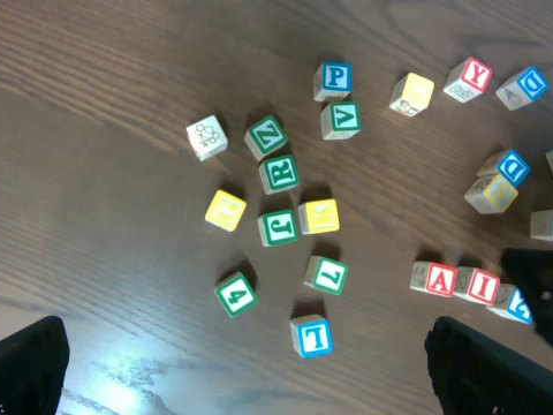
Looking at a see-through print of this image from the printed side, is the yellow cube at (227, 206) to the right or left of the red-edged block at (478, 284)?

left

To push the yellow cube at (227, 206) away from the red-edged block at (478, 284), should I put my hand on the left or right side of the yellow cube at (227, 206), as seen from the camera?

right

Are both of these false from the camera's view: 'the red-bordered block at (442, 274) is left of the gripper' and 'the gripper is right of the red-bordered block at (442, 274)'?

yes

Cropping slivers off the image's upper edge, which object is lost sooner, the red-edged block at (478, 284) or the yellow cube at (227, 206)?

the yellow cube

